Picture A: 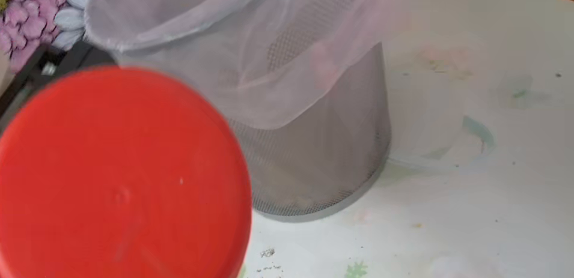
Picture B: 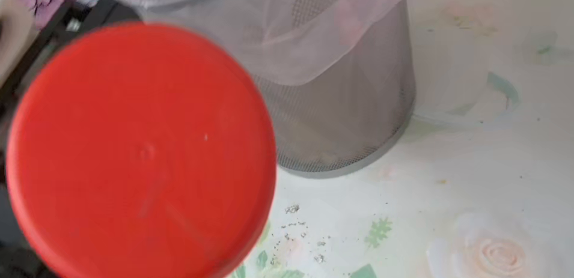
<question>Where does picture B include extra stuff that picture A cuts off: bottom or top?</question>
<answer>bottom</answer>
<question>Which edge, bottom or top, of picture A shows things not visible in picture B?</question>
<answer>top</answer>
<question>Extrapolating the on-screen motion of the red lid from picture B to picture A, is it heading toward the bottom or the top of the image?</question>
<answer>the bottom</answer>
